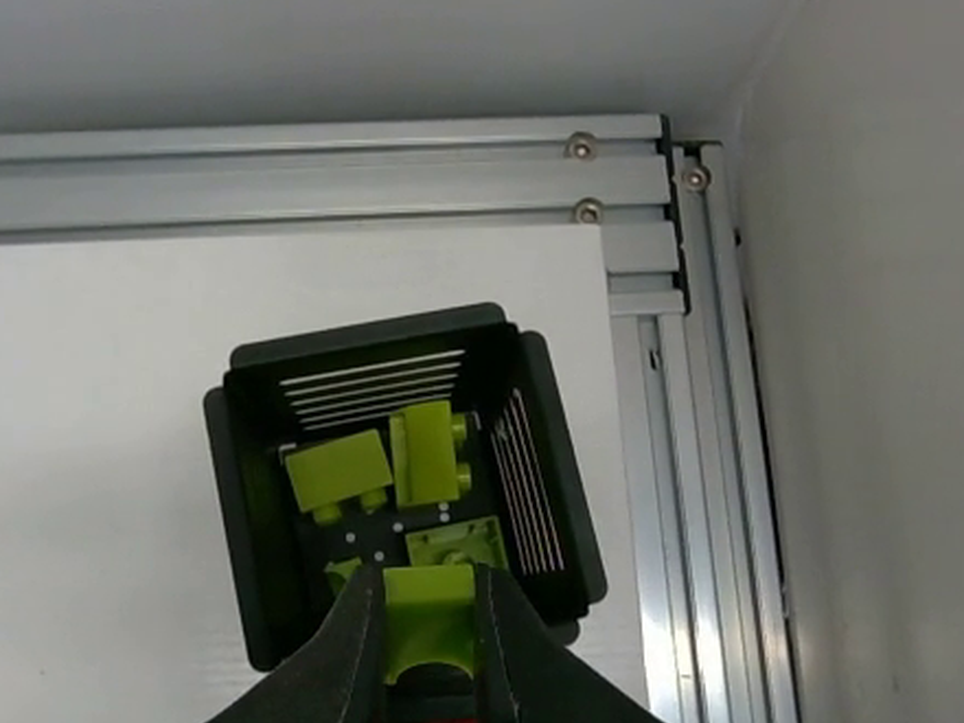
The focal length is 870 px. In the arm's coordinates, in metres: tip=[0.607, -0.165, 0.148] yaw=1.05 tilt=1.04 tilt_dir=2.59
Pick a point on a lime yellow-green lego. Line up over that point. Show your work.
Lime yellow-green lego: at (426, 599)
Spot straight below the gripper: (433, 582)
Error right in the image: about -0.002 m
Error up in the image: about -0.003 m
Image right, in the arm's axes = (cos(yaw), sin(yaw)) = (cos(1.05), sin(1.05)) = (0.498, 0.867)
Image up, in the arm's axes = (-sin(yaw), cos(yaw)) = (-0.867, 0.498)
Move = error right * image right + error up * image up = -0.002 * (0.498, 0.867) + (-0.003) * (-0.867, 0.498) = (0.002, -0.003) m
New position = tip + move = (0.607, -0.165) + (0.002, -0.003) = (0.609, -0.168) m
Length of the move = sqrt(0.002^2 + (-0.003)^2) = 0.004 m
Already lined up (within 0.02 m)? 0.004 < 0.02, so yes
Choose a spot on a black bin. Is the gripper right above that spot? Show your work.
Black bin: at (290, 391)
Spot straight below the gripper: (433, 582)
Error right in the image: about -0.034 m
Error up in the image: about 0.054 m
Image right, in the arm's axes = (cos(yaw), sin(yaw)) = (cos(1.05), sin(1.05)) = (0.498, 0.867)
Image up, in the arm's axes = (-sin(yaw), cos(yaw)) = (-0.867, 0.498)
Move = error right * image right + error up * image up = -0.034 * (0.498, 0.867) + 0.054 * (-0.867, 0.498) = (-0.064, -0.003) m
New position = tip + move = (0.607, -0.165) + (-0.064, -0.003) = (0.543, -0.168) m
Length of the move = sqrt((-0.064)^2 + (-0.003)^2) = 0.064 m
Lined up (within 0.02 m)? 0.064 >= 0.02, so no
